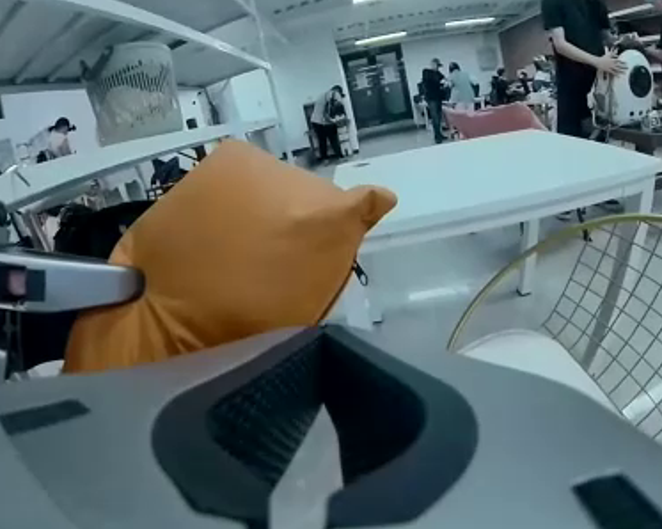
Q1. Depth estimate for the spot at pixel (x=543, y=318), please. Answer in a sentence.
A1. The camera's distance to the spot at pixel (x=543, y=318) comes out to 99.9 centimetres.

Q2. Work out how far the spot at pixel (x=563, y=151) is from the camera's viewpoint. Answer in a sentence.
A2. The camera's distance to the spot at pixel (x=563, y=151) comes out to 53.1 centimetres.

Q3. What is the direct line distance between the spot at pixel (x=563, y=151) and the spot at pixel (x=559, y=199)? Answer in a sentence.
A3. The 3D distance between the spot at pixel (x=563, y=151) and the spot at pixel (x=559, y=199) comes to 27.2 centimetres.

